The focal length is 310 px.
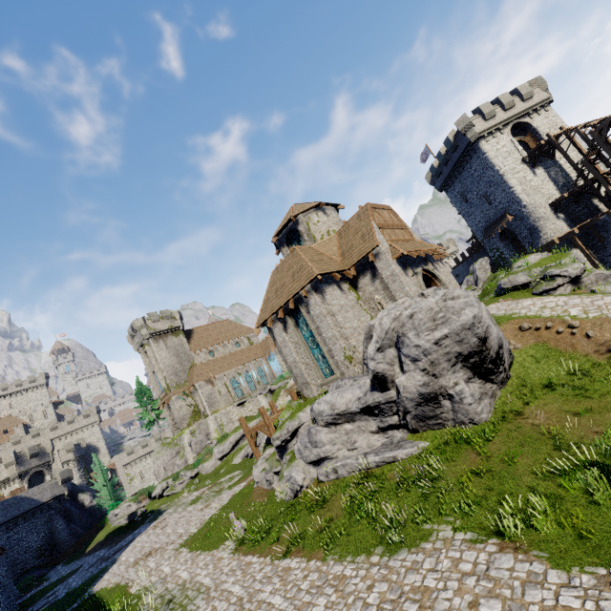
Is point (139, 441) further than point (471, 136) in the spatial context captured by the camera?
Yes

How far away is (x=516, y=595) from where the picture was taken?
5777mm

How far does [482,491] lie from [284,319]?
13566mm

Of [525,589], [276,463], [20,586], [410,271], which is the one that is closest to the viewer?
[525,589]

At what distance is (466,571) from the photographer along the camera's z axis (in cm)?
682

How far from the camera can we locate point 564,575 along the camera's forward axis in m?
5.73

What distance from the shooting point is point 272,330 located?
20.6 meters

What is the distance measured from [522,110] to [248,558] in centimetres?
4762

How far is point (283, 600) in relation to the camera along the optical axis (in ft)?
29.8

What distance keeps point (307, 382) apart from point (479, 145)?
3397 cm

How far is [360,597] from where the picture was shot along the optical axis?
769 cm

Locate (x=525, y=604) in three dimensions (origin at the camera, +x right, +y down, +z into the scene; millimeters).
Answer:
(3990, 5427, 5539)

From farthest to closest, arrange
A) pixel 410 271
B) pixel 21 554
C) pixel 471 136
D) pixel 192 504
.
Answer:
1. pixel 21 554
2. pixel 471 136
3. pixel 192 504
4. pixel 410 271

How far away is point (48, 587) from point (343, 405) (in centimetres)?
3773

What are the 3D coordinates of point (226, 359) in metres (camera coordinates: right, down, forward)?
(-14.59, 9.99, 56.59)

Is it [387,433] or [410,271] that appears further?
[410,271]

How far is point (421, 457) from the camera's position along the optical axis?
12.0 meters

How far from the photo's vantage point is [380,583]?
776cm

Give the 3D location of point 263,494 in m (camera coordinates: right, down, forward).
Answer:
(-2.74, 12.14, 19.67)

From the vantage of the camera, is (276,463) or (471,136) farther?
(471,136)

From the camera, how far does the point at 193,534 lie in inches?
779

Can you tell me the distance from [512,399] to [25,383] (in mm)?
101913

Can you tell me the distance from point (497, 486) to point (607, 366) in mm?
6020
